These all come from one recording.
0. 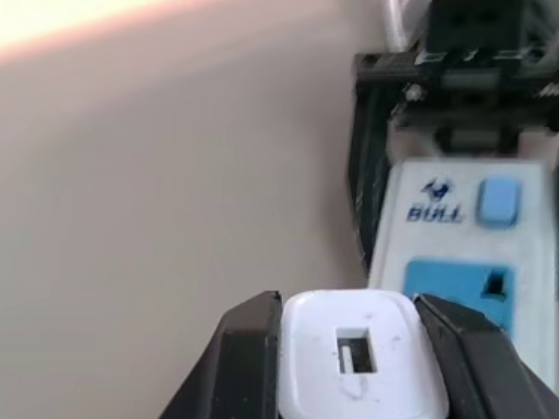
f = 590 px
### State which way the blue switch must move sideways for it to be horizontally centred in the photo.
Left.

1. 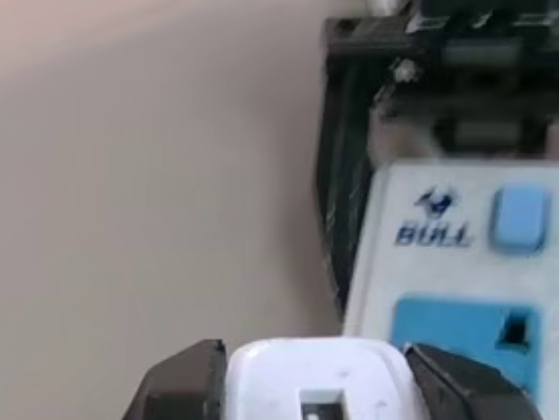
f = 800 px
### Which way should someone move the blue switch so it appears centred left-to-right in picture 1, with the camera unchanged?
Left.

